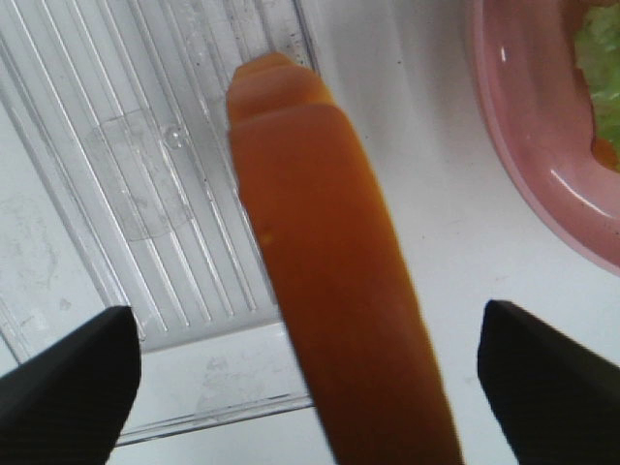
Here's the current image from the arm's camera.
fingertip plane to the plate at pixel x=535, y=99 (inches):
2.9
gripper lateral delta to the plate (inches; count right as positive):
+3.2
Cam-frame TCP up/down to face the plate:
up
